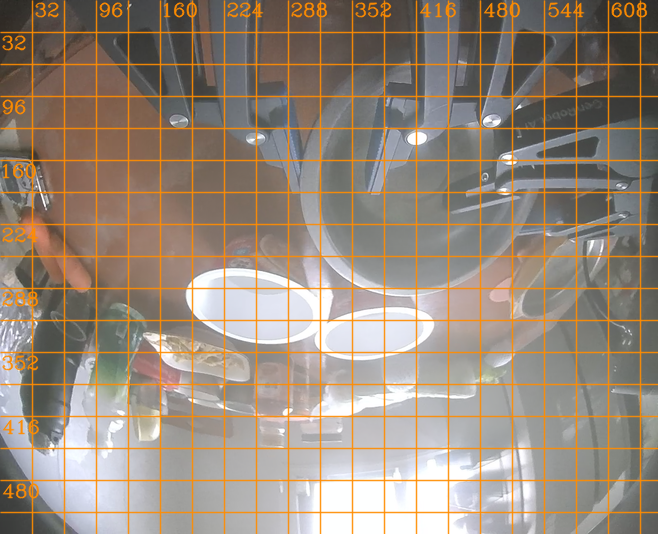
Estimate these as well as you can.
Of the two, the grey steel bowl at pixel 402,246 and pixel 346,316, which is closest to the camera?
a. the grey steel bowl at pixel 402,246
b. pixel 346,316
a
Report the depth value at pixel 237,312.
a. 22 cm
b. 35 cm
a
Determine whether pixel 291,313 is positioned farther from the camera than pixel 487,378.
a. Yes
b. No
b
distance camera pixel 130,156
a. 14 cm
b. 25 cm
a
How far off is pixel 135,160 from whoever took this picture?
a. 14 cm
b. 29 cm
a
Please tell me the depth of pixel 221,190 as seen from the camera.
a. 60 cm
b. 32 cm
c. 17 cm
c
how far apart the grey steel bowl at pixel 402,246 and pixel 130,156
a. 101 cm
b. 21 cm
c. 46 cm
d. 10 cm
b
